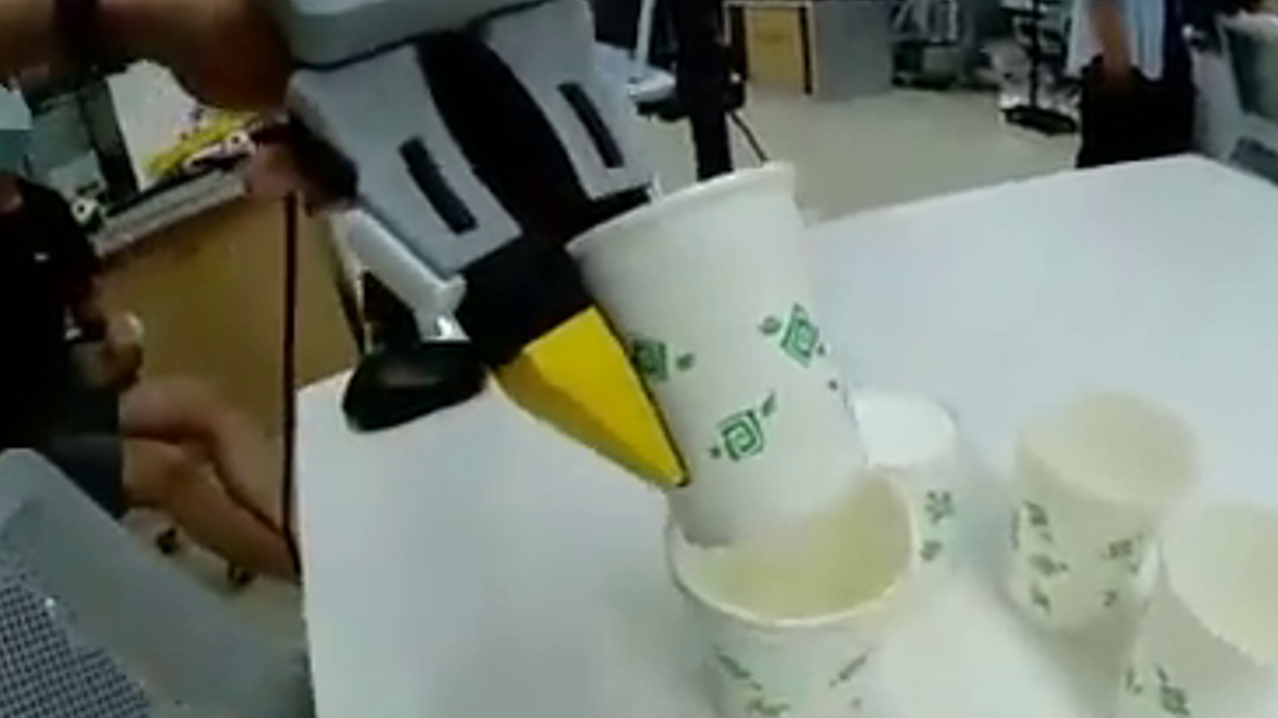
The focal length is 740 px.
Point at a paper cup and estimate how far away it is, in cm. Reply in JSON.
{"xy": [733, 351], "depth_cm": 16.0}
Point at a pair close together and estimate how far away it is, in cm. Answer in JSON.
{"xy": [1094, 506], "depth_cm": 21.6}
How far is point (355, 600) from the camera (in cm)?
33.1
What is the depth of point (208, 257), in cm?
148.3
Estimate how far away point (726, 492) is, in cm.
17.2
